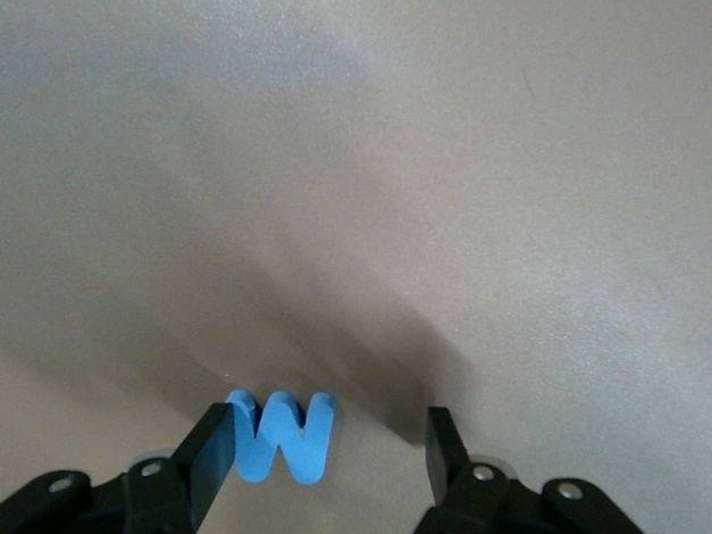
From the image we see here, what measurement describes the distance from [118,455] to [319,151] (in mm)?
134

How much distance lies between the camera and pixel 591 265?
0.465ft

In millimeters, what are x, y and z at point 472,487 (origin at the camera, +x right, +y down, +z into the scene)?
(28, 53, 105)

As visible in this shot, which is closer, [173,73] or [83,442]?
[173,73]

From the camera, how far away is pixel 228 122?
14.0cm

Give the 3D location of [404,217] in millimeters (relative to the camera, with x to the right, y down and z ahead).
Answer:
(16, -16, 142)

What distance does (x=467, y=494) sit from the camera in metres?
0.101

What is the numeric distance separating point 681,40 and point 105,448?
23.5cm

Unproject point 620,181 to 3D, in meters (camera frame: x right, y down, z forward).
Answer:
(0.083, -0.027, 0.137)

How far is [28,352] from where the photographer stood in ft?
0.517

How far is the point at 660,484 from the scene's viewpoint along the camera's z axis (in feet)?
0.504

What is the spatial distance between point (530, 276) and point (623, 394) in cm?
5.4

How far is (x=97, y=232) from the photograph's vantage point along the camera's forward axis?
0.149 m

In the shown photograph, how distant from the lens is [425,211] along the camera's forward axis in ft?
0.465

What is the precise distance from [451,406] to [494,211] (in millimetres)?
68

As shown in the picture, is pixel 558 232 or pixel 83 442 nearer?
pixel 558 232

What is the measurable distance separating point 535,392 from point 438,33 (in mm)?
121

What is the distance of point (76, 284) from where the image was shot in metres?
0.152

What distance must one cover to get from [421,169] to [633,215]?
69 mm

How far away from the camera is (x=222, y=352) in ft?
0.505

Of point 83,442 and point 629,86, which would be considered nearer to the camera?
point 629,86
